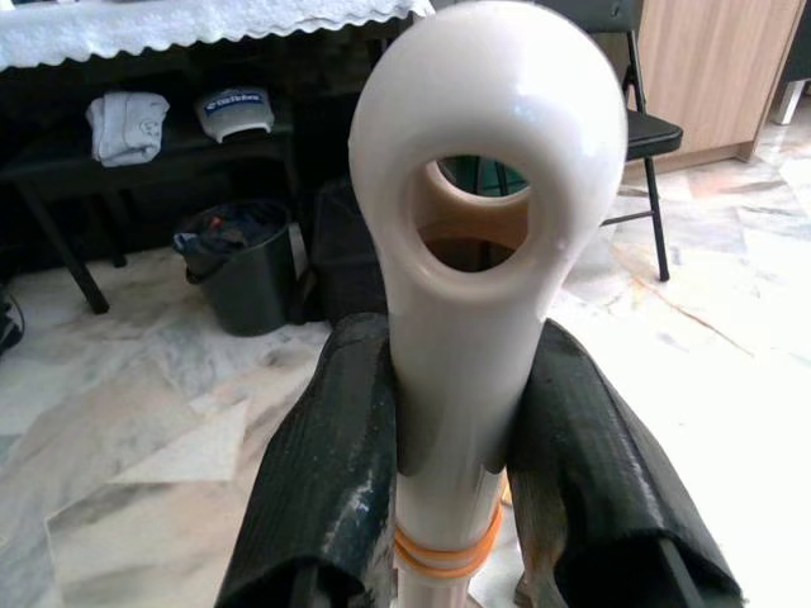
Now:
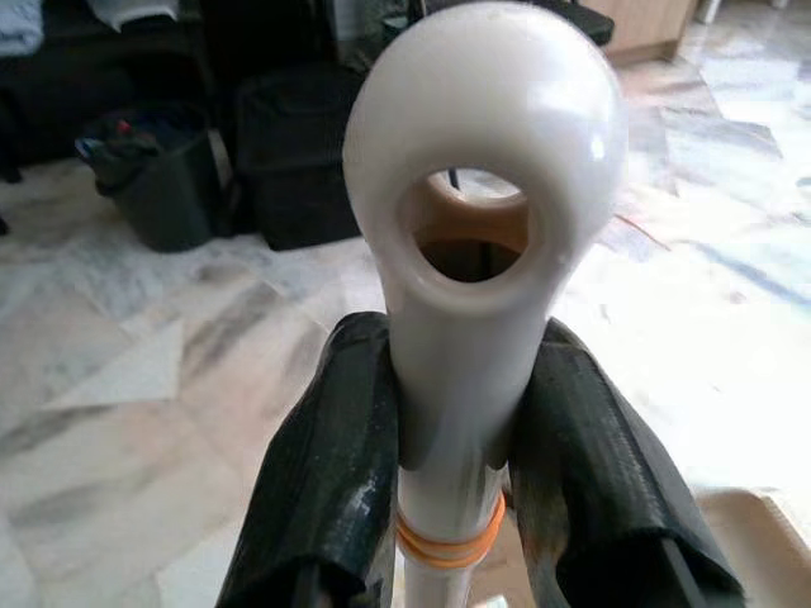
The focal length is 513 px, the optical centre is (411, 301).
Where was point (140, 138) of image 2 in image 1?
[228, 233]
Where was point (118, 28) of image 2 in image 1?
[220, 140]
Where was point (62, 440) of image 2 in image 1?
[123, 515]
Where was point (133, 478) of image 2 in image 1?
[183, 562]
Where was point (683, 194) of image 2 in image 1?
[766, 295]
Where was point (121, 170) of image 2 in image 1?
[208, 260]
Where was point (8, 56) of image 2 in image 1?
[131, 164]
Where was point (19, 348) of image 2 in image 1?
[100, 420]
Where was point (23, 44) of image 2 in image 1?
[143, 155]
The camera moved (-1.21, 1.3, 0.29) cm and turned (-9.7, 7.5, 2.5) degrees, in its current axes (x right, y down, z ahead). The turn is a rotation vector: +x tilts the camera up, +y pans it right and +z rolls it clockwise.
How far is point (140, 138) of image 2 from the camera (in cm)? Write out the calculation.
Same point in image 1: (228, 233)
Lens distortion: small
Without the rotation = (228, 233) rotated by (9.7, -7.5, -2.5) degrees = (134, 145)
Parallax in y = 145 - 138 = 7 px, too small to triangulate
Depth by eye: about 105.5 cm
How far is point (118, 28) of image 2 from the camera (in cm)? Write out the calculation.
Same point in image 1: (220, 140)
Lens distortion: small
Without the rotation = (220, 140) rotated by (9.7, -7.5, -2.5) degrees = (111, 35)
Parallax in x = 111 - 118 = -7 px, too small to triangulate
Depth by eye: about 102.8 cm
